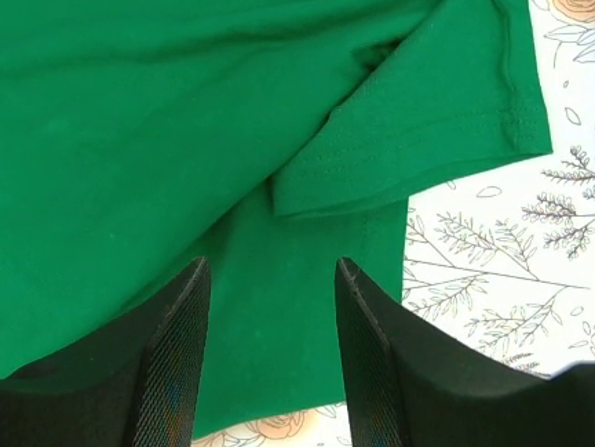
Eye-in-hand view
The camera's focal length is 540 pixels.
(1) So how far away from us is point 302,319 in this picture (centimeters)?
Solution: 24.9 centimeters
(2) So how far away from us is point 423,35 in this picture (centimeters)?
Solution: 22.4 centimeters
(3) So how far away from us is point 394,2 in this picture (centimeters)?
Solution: 22.7 centimeters
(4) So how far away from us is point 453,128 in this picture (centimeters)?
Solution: 23.5 centimeters
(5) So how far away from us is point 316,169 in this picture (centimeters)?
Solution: 22.9 centimeters
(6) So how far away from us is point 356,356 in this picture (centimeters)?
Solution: 10.8 centimeters
